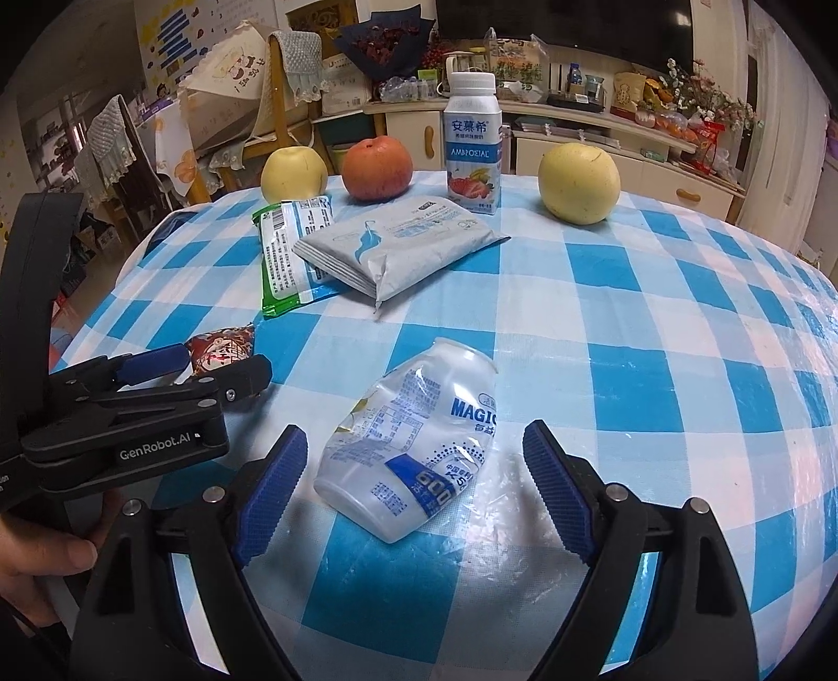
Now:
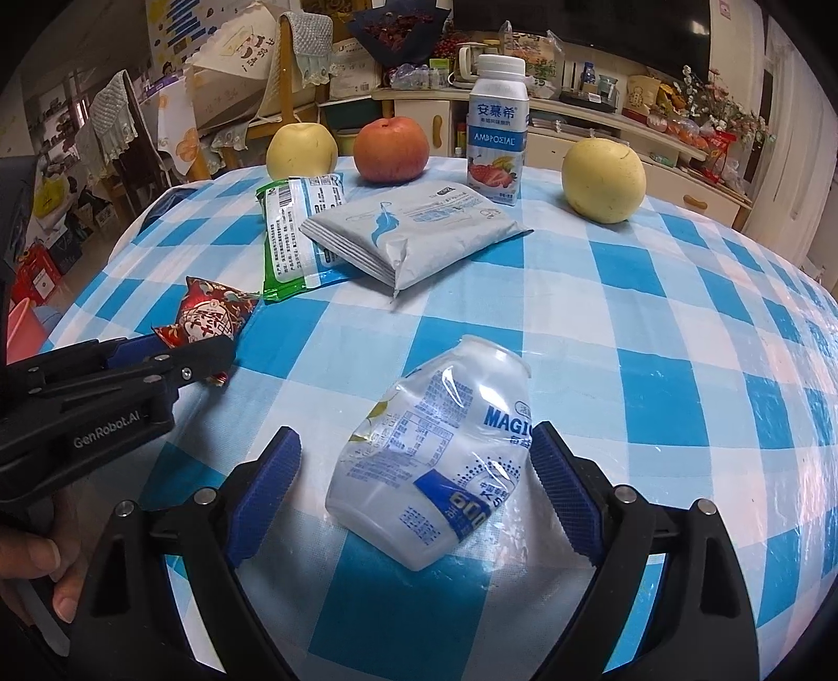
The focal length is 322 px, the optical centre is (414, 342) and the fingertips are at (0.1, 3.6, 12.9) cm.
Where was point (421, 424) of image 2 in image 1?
[395, 416]
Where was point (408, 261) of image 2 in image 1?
[387, 275]
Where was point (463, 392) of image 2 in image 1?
[432, 387]
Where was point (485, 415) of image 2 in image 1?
[451, 406]
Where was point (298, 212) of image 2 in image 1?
[291, 234]
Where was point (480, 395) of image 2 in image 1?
[446, 389]
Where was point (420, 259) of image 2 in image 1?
[399, 272]
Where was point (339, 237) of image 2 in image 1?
[327, 256]
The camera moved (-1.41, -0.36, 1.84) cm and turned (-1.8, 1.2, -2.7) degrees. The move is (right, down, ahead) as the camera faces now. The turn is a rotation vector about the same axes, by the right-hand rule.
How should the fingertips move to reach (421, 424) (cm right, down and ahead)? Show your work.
Same point in image 1: (395, 416)
Lens distortion: small
Without the rotation = (395, 416) rotated by (1.8, -1.2, 2.7) degrees = (385, 404)
Shift in x = 385 - 421 = -36 px
Pixels from centre = 385 - 414 = -29 px
Depth = (focal length * move right - pixels from centre * move ahead) / shift = (322 * (-1.41) - (-29) * 1.84) / (-36) = (-454.02 - (-53.36)) / (-36) = -400.66 / (-36) = 11.1 cm
Right of the camera = (x - centre x) * depth / focal length = (421 - 414) * 11.1 / 322 = 0.2 cm
Down from the camera = (y - centre y) * depth / focal length = (424 - 342) * 11.1 / 322 = 2.8 cm
Offset = (right, down, depth) - fingertips = (0.2, 2.8, 11.1) - (0.1, 3.6, 12.9) = (0.1, -0.8, -1.8) cm
Between the fingers? maybe
